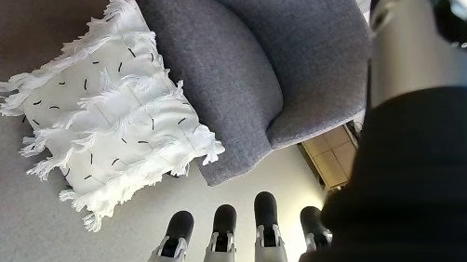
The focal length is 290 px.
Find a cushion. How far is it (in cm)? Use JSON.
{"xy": [105, 129], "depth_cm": 61.4}
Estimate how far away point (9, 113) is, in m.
0.67
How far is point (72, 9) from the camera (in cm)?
96.4
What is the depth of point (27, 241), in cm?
61.0
